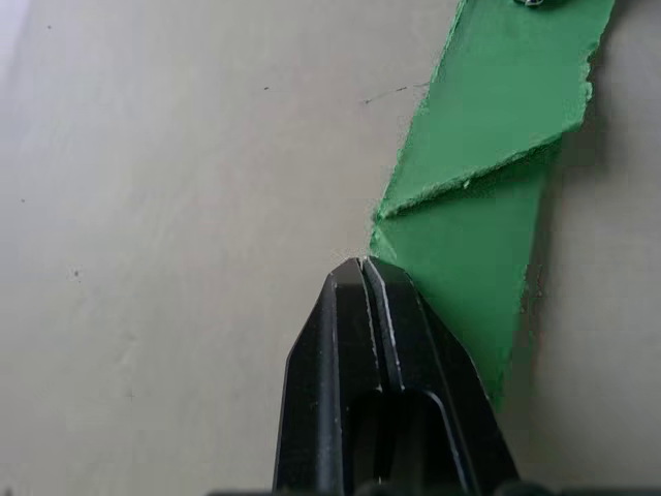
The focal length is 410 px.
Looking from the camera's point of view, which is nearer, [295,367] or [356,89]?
[295,367]

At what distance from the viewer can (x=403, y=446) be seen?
0.063 m

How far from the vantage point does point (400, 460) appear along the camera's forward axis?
0.064 meters

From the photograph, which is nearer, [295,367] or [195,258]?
[295,367]

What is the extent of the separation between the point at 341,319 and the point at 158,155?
93 mm

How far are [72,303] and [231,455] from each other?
6.4 centimetres

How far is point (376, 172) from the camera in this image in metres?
0.114

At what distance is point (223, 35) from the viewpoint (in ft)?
0.465

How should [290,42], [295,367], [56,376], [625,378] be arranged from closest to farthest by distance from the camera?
[295,367] < [625,378] < [56,376] < [290,42]

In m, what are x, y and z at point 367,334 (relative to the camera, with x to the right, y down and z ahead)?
(0.006, 0.014, 0.066)

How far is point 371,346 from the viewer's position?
6.4 cm

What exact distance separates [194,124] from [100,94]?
4.2 centimetres

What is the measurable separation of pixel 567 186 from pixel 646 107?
3.0cm

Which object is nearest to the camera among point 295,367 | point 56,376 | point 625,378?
point 295,367

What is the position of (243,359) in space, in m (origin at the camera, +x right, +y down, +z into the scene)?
(-0.022, 0.028, 0.101)

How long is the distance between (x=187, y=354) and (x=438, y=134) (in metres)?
0.085

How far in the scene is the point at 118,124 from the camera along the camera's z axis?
13.6 centimetres

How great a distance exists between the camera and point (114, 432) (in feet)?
0.327

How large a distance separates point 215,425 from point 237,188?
0.209 ft

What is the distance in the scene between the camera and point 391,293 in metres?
0.073

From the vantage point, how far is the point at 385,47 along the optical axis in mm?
127

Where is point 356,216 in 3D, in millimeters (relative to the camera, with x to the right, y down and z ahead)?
(7, -8, 110)

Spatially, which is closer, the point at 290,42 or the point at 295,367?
the point at 295,367
